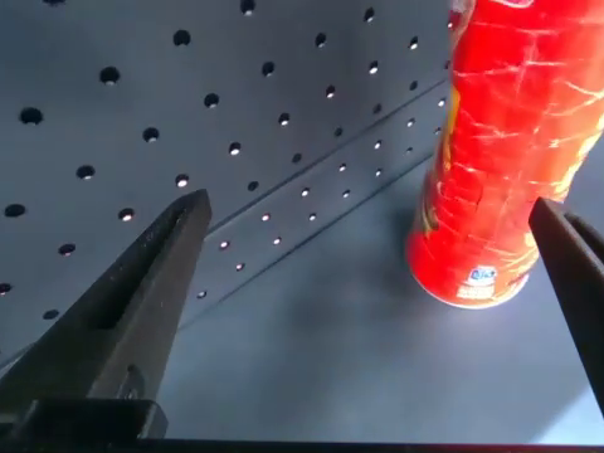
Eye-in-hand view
<question>How far off is the point at (210, 330) from whoever took this picture?
A. 12.5cm
B. 78.7cm
C. 23.1cm
D. 42.6cm</question>
<answer>C. 23.1cm</answer>
<question>Depth estimate for the point at (495, 346), please.
A. 21.1cm
B. 99.5cm
C. 9.7cm
D. 45.8cm</question>
<answer>A. 21.1cm</answer>
<question>Determine the distance from the point at (210, 330) to the point at (603, 300).
A. 27.4cm
B. 13.3cm
C. 39.4cm
D. 19.1cm</question>
<answer>D. 19.1cm</answer>
<question>The point at (274, 73) to the point at (495, 346), how far?
A. 10.0cm
B. 30.7cm
C. 17.5cm
D. 5.7cm</question>
<answer>C. 17.5cm</answer>
<question>Tell me the distance from the camera to the point at (274, 73).
A. 8.0cm
B. 3.8cm
C. 16.6cm</question>
<answer>C. 16.6cm</answer>
